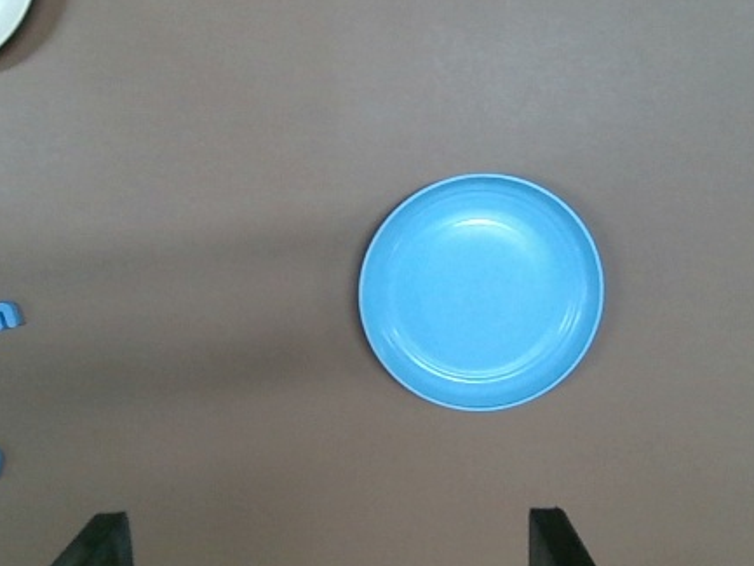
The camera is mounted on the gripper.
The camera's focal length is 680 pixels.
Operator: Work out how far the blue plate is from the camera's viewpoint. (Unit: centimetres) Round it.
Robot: Maybe 57 centimeters.
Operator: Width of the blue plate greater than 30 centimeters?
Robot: no
